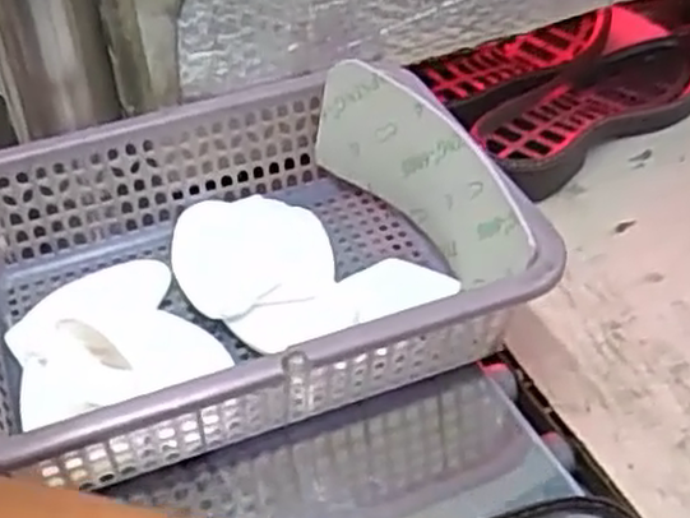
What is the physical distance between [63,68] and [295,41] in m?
0.151

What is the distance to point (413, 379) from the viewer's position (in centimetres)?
51.5

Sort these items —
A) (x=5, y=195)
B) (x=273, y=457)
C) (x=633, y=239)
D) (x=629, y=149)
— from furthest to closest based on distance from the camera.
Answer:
1. (x=629, y=149)
2. (x=633, y=239)
3. (x=5, y=195)
4. (x=273, y=457)

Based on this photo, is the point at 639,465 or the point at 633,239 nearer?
the point at 639,465

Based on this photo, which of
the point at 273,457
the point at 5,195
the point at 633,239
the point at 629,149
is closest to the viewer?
the point at 273,457

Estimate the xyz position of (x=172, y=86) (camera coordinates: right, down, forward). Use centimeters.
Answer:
(-11.2, -11.1, 59.4)

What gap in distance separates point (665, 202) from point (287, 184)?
27.2cm

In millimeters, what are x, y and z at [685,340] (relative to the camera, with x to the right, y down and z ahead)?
(210, 50, 574)

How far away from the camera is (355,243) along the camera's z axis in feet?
1.999

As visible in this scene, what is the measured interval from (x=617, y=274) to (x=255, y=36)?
28.5 cm

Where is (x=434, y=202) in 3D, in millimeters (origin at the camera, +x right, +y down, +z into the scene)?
(55, -35, 577)

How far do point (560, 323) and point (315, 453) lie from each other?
0.186 meters

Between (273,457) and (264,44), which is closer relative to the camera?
(273,457)

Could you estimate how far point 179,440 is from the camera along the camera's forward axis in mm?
465

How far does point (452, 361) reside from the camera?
0.518 metres

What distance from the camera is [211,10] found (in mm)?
574

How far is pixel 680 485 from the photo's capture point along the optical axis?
0.500 metres

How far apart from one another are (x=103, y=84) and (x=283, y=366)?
362 mm

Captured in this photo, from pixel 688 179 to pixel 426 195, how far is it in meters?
0.228

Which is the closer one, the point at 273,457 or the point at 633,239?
the point at 273,457

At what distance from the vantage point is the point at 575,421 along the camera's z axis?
0.533 m

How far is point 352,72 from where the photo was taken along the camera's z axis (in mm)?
588

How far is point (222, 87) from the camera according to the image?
60.0 centimetres
